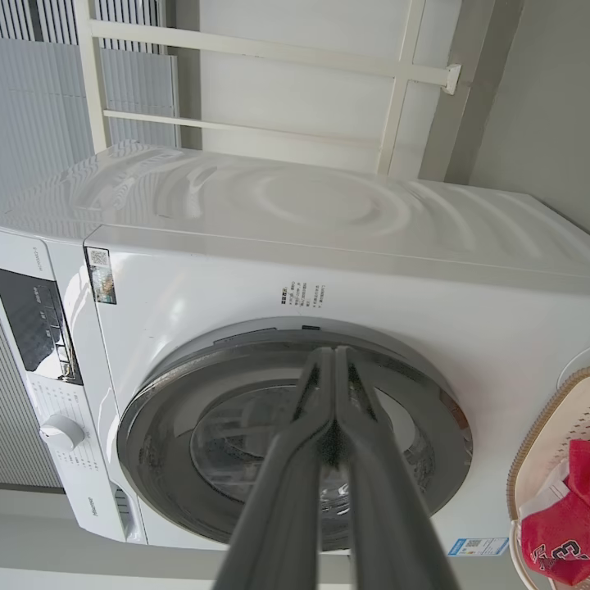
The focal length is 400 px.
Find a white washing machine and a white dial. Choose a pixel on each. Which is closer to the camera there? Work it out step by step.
White washing machine: pixel (185, 265), depth ≈ 41.7 cm
White dial: pixel (61, 433), depth ≈ 55.2 cm
Compare the depths: 41.7 < 55.2
Closer: white washing machine
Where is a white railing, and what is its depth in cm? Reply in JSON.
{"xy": [400, 70], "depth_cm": 101.8}
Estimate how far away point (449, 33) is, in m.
1.099
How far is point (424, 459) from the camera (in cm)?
53.2
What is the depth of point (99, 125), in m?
1.057
